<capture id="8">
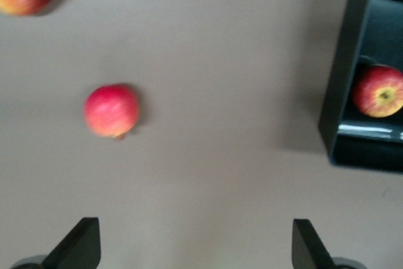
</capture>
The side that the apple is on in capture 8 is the right.
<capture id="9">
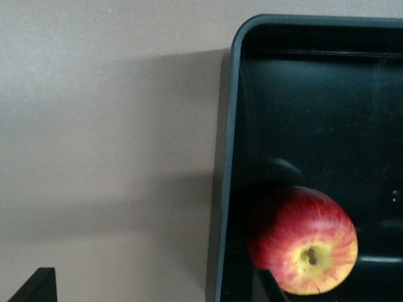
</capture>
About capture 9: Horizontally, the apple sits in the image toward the right.
